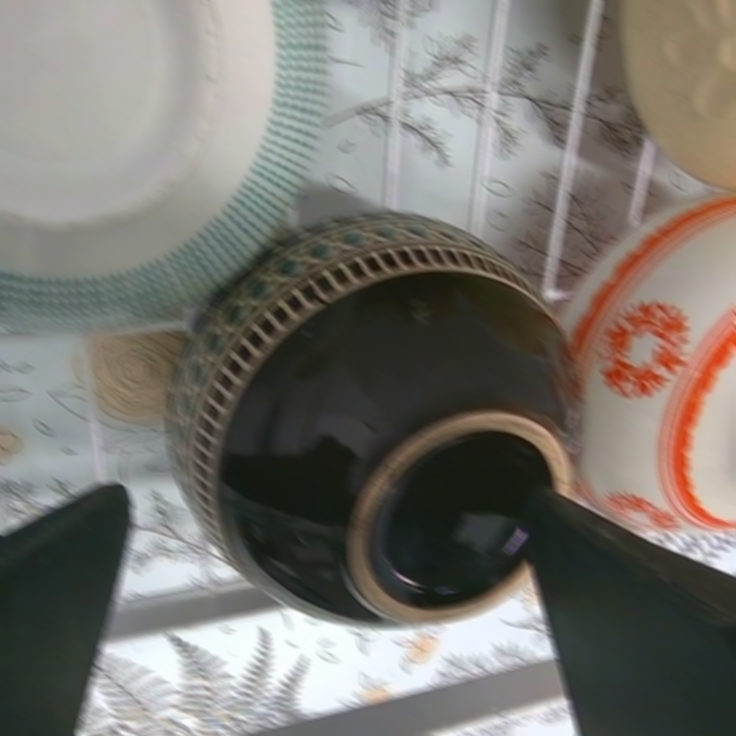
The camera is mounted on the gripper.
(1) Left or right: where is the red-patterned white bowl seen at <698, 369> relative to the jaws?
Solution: right
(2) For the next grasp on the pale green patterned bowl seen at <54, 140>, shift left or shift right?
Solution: left
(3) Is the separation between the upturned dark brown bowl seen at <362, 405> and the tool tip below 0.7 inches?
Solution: no
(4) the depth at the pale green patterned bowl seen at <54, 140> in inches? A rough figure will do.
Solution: 4 inches
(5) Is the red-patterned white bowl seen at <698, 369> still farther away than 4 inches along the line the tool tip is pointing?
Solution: no
